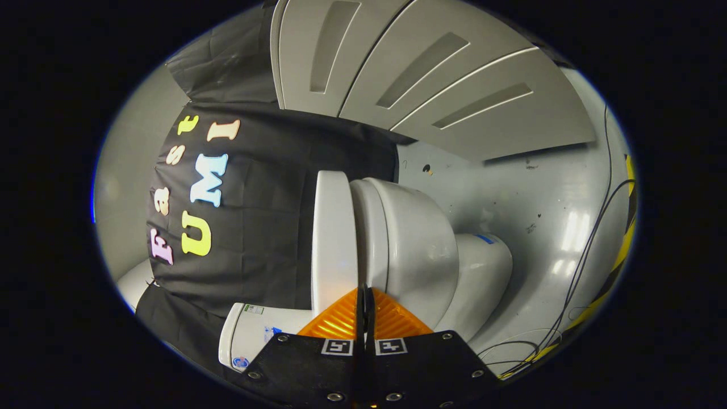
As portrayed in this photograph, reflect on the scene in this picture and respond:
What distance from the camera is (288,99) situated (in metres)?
0.292

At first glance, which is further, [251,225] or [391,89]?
[251,225]

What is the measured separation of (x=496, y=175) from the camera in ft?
1.734

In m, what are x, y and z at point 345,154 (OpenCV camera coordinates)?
(-0.162, -0.420, 1.224)

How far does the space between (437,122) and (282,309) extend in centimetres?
77.8

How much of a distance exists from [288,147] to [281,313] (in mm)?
1103

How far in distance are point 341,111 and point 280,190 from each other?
2.900 ft

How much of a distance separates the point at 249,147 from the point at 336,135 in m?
0.634

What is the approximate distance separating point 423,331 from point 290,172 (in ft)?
3.918

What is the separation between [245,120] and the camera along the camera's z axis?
942 millimetres

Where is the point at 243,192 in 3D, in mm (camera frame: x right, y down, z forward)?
(-813, -107, 980)

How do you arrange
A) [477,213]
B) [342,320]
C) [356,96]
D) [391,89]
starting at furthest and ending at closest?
1. [477,213]
2. [356,96]
3. [391,89]
4. [342,320]

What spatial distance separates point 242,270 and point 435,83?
4.550 feet

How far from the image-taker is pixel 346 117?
15.11 inches

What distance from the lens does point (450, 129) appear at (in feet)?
1.123

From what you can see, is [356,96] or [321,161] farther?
[321,161]

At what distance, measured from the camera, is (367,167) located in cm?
127.9

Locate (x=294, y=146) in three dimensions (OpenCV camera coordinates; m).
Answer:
(-0.502, -0.473, 1.102)

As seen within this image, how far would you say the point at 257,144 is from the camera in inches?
39.77

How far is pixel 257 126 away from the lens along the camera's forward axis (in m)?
1.004

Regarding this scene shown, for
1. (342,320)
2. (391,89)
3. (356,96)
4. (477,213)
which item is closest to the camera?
(342,320)

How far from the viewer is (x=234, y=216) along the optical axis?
953mm

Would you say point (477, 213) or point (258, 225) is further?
point (258, 225)
